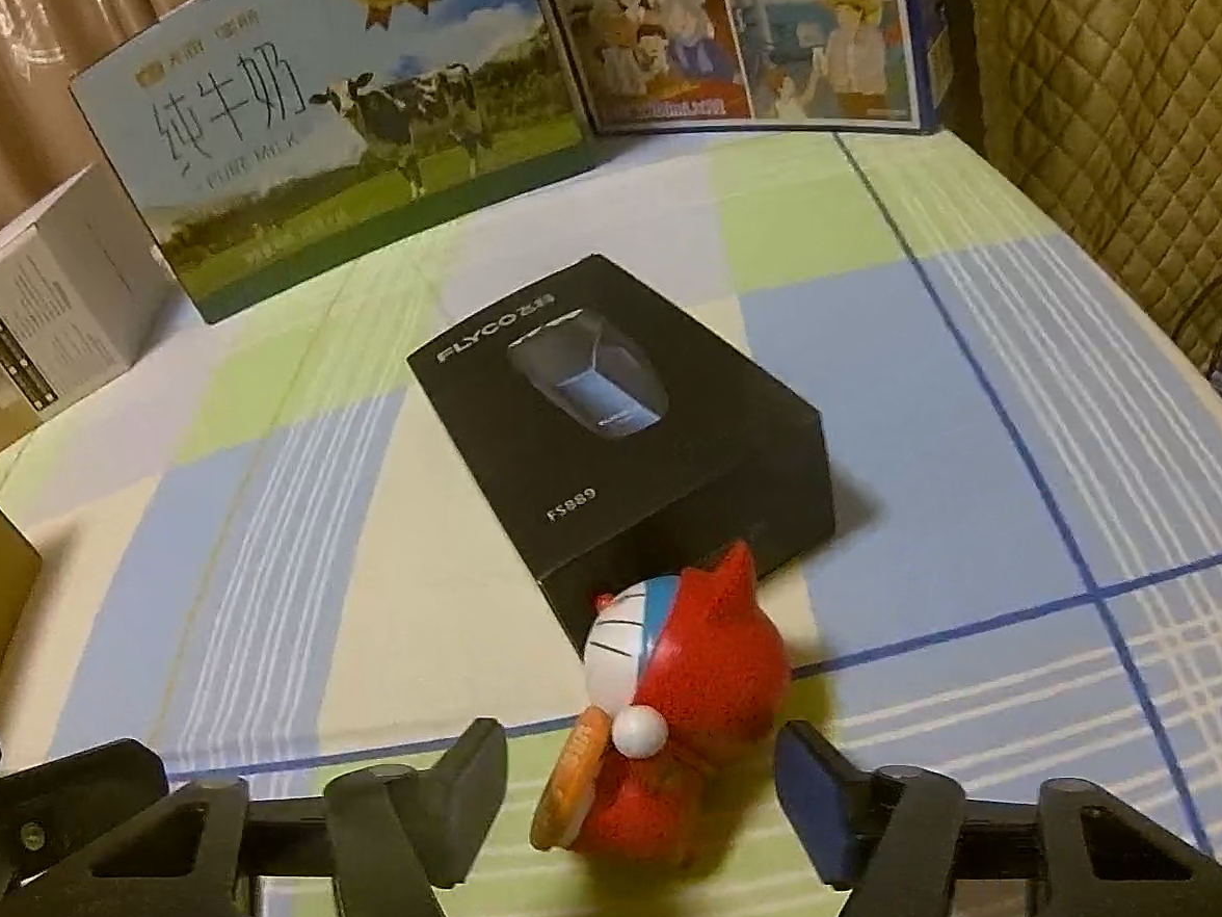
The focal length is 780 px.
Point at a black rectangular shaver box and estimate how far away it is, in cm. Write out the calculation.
Position in the image: (632, 425)
Edge pixels: (497, 514), (758, 364)
Size in pixels = sqrt((758 - 497)^2 + (514 - 364)^2) = 301 px
Physical size: about 7.8 cm
Distance = focal length * physical size / size in pixels = 780 * 7.8 / 301 = 20.2 cm
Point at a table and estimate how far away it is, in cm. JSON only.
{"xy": [1110, 415], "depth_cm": 21.4}
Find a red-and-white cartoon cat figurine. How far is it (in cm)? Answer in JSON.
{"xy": [684, 727], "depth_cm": 14.6}
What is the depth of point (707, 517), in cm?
18.1
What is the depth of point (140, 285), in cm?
47.6
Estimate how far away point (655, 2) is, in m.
0.366
